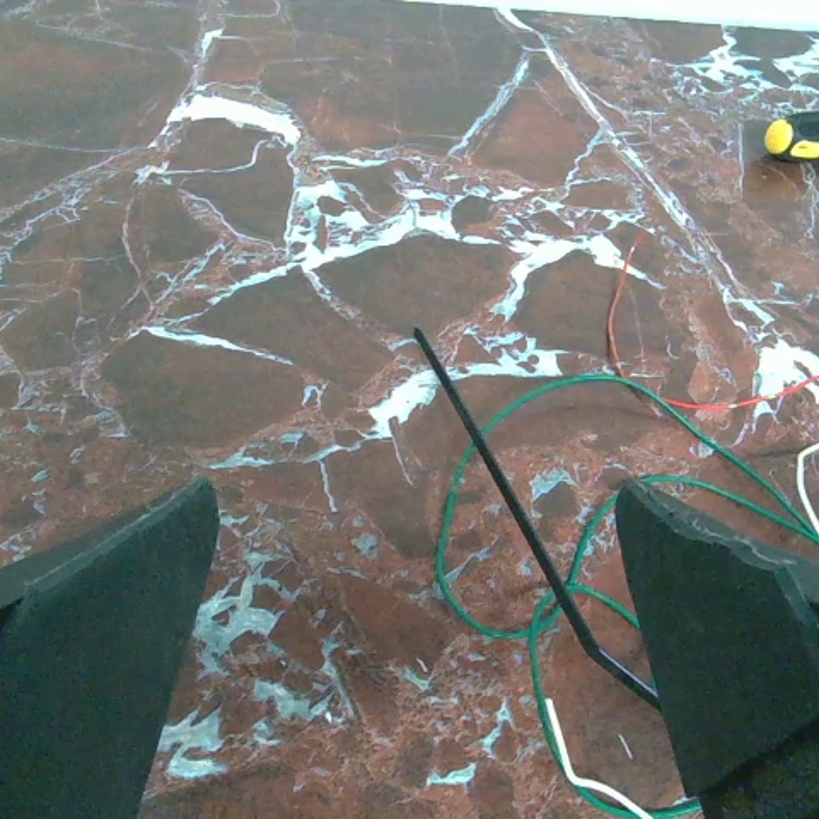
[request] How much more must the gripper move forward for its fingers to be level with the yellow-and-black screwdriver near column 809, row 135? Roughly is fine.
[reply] Looks like 26 cm.
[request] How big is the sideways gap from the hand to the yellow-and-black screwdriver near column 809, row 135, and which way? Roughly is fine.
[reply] Maybe 22 cm right.
